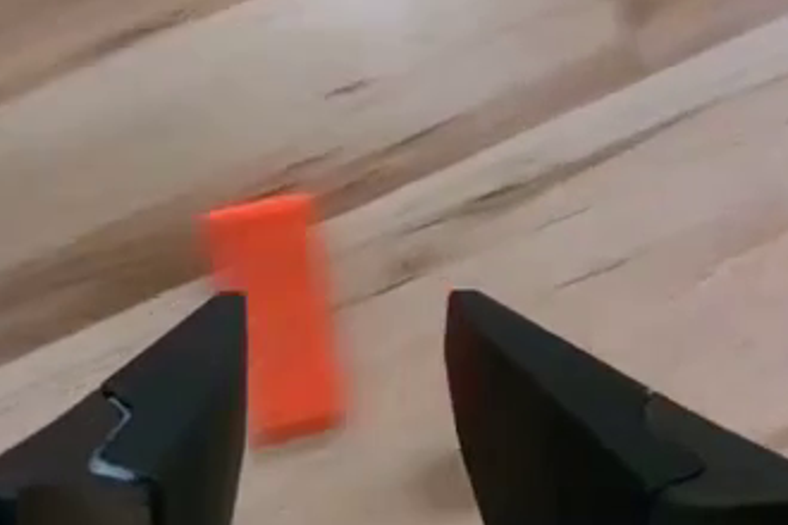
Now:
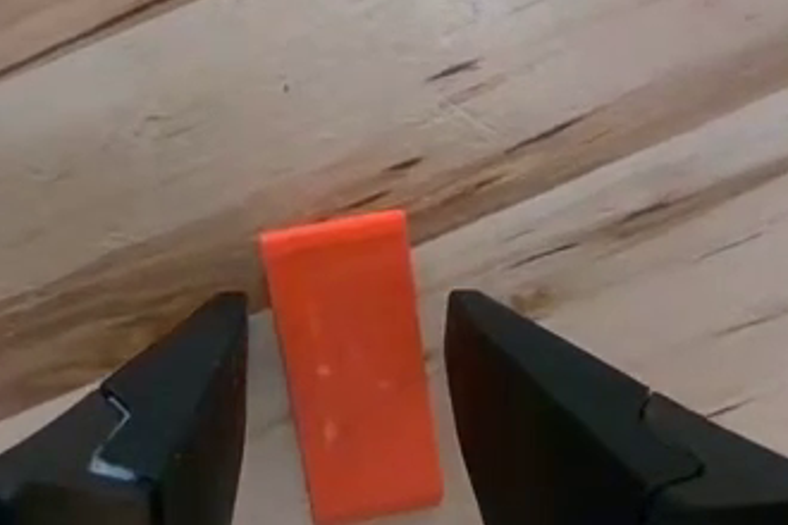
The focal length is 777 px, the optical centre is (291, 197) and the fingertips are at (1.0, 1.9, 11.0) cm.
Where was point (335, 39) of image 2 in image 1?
[257, 67]
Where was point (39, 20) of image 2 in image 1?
[29, 57]
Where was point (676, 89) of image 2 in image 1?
[516, 100]
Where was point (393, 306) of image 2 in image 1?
[309, 268]
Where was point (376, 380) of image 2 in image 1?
[293, 327]
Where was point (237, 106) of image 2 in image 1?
[185, 118]
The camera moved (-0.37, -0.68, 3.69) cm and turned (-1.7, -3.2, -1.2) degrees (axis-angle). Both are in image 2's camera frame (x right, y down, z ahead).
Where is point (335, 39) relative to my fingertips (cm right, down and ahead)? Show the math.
Match in image 1: (257, 67)
Lens distortion: small
Without the rotation = (257, 67) rotated by (1.7, 3.2, 1.2) degrees = (303, 43)
Disparity in x = 303 - 335 = -32 px
Pixels from centre = 303 - 291 = 12 px
Depth = (focal length * move right - pixels from centre * move ahead) / disparity = (777 * (-0.37) - 12 * 3.69) / (-32) = (-287.49 - 44.28) / (-32) = -331.77 / (-32) = 10.4 cm
Right of the camera = (x - centre x) * depth / focal length = (335 - 291) * 10.4 / 777 = 0.6 cm
Down from the camera = (y - centre y) * depth / focal length = (39 - 197) * 10.4 / 777 = -2.1 cm
From the fingertips = (right, down, depth) - fingertips = (0.6, -2.1, 10.4) - (1.0, 1.9, 11.0) = (-0.4, -4.0, -0.6) cm
Between the fingers? no
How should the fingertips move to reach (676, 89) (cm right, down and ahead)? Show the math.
Match in image 1: (516, 100)
Lens distortion: small
Without the rotation = (516, 100) rotated by (1.7, 3.2, 1.2) degrees = (567, 80)
Disparity in x = 567 - 676 = -109 px
Pixels from centre = 567 - 291 = 276 px
Depth = (focal length * move right - pixels from centre * move ahead) / disparity = (777 * (-0.37) - 276 * 3.69) / (-109) = (-287.49 - 1018.44) / (-109) = -1305.93 / (-109) = 12.0 cm
Right of the camera = (x - centre x) * depth / focal length = (676 - 291) * 12.0 / 777 = 5.9 cm
Down from the camera = (y - centre y) * depth / focal length = (89 - 197) * 12.0 / 777 = -1.7 cm
From the fingertips = (right, down, depth) - fingertips = (5.9, -1.7, 12.0) - (1.0, 1.9, 11.0) = (4.9, -3.6, 1.0) cm
Between the fingers? no
